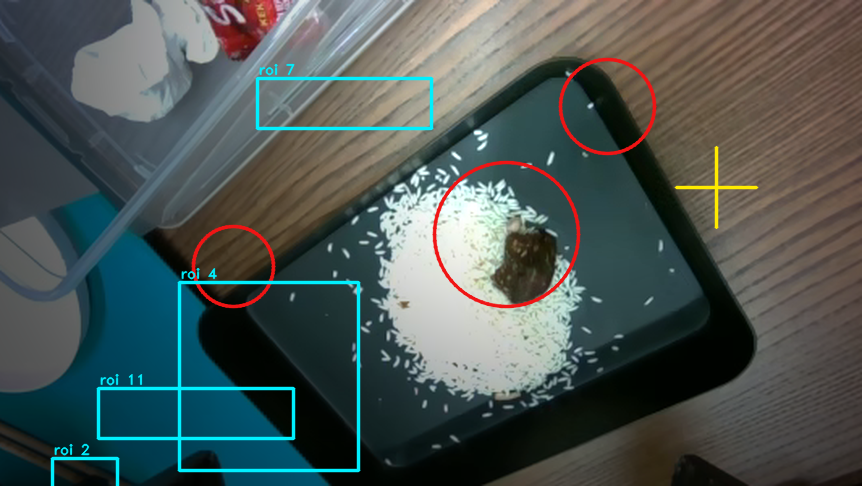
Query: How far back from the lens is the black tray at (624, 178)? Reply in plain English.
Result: About 27.5 cm.
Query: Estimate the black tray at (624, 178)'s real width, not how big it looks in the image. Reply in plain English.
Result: 19.3 cm, roughly.
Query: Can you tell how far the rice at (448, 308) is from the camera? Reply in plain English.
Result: I'd say 32.3 cm.
